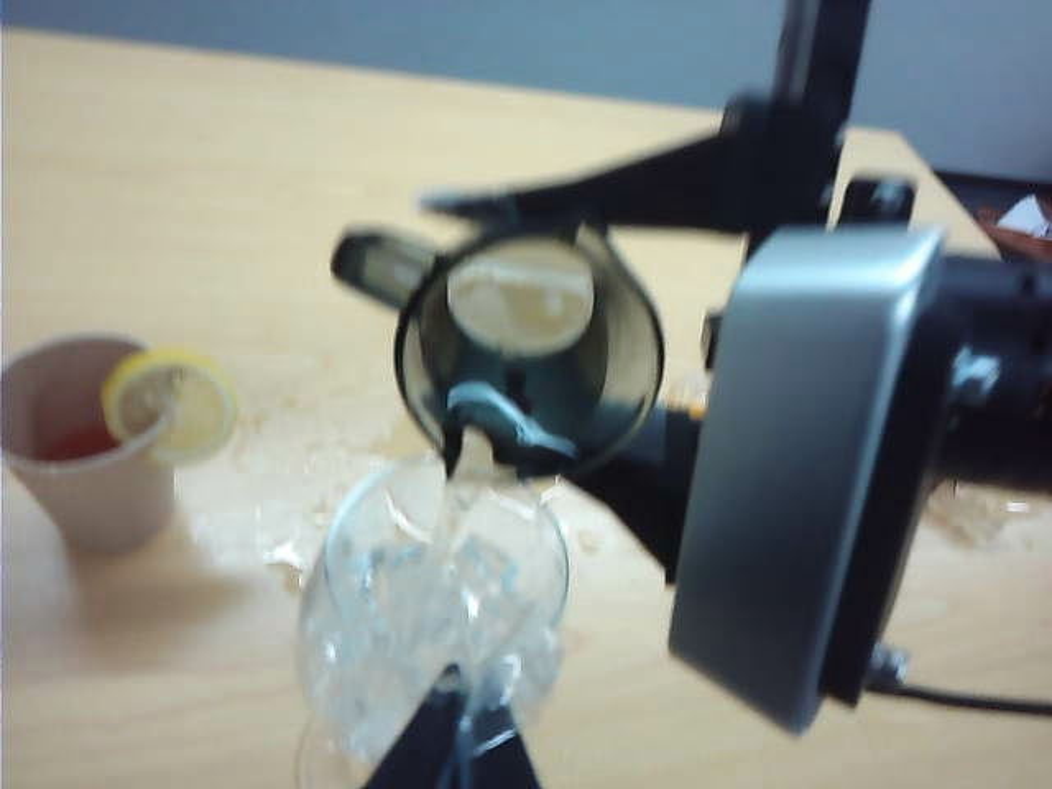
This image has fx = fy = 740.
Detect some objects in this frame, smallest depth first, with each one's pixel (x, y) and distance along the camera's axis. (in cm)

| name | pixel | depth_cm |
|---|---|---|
| paper cup | [102, 493] | 32.0 |
| lemon slice | [183, 388] | 32.1 |

